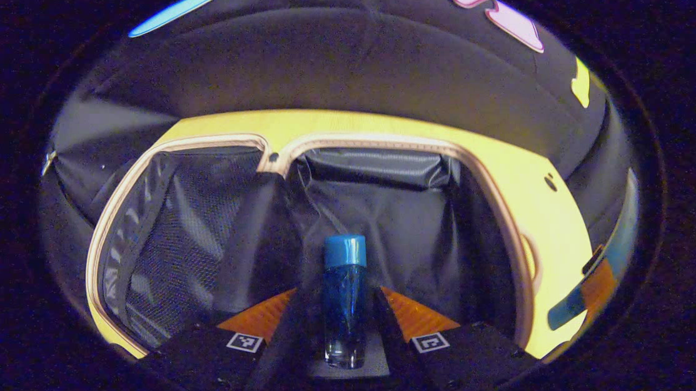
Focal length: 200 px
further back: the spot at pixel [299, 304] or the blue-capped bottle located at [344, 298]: The blue-capped bottle located at [344, 298].
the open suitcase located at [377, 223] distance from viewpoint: 216 mm.
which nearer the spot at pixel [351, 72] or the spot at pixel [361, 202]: The spot at pixel [361, 202].
